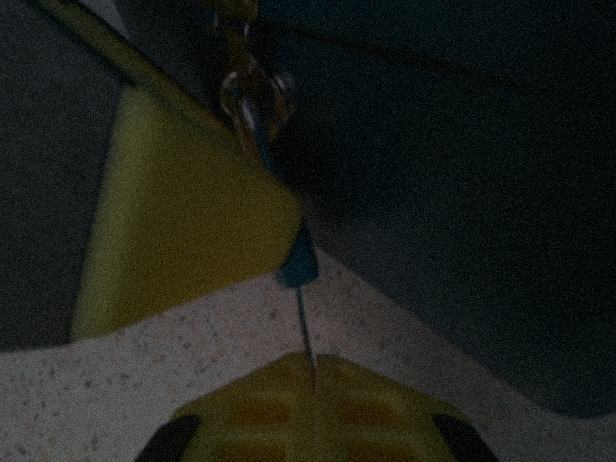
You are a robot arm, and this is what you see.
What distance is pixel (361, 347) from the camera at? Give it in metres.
0.14 m
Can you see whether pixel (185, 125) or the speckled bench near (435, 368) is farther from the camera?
The speckled bench near (435, 368)
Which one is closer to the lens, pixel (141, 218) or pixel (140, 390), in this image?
Pixel (141, 218)
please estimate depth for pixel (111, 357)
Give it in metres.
0.17 m
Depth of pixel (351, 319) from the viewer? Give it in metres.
0.15 m
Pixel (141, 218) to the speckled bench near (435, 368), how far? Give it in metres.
0.12 m
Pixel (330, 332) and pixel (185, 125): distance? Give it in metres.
0.12 m
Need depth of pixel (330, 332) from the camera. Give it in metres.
0.15 m
